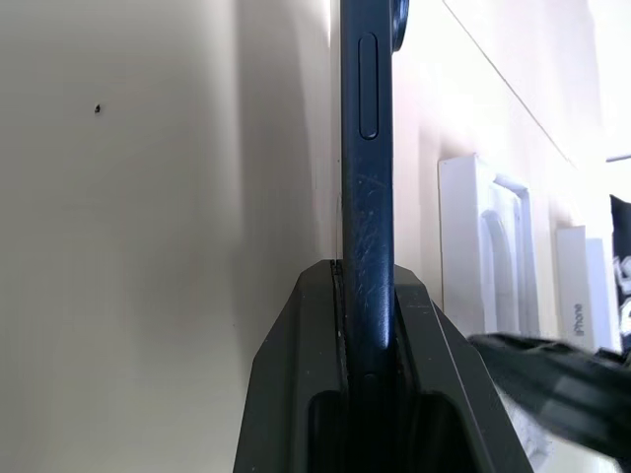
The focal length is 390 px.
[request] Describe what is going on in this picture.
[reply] A black gripper is holding a dark blue phone edge-on above a pale surface. To the right are a white tray with a recess and a white box marked iPhone, with another dark, blurry part reaching in from the edge. A small dark speck sits on the surface at the left.
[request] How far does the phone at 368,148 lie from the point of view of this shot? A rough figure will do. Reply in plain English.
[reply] The depth is 7 centimetres.
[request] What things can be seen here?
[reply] A dark blue phone, a black gripper, a white recessed tray, a white iPhone box, a pale surface with a small dark speck, and some dark, blurry items at the right edge.
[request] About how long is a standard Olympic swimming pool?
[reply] A standard Olympic swimming pool is 50 metres long.
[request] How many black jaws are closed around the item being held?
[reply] Two jaws.
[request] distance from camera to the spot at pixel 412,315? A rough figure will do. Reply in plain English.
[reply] About 7 centimetres.
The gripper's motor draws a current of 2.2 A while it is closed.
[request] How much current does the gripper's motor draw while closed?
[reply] The gripper's motor draws 2.2 A while it is closed.
